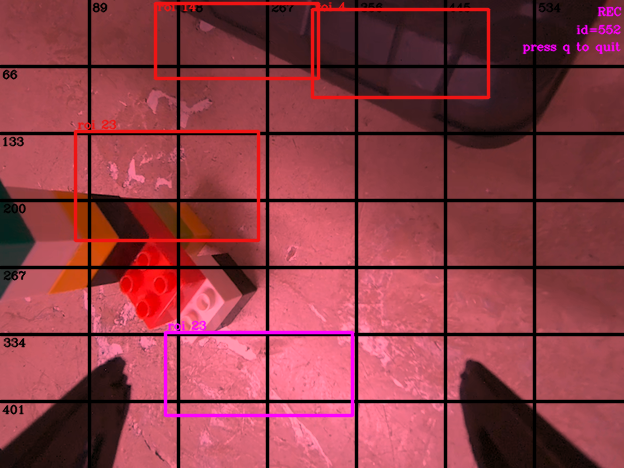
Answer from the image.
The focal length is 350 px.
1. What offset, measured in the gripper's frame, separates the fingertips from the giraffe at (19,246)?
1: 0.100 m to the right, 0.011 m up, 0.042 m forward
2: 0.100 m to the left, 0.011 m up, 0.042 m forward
2: 0.100 m to the left, 0.011 m up, 0.042 m forward
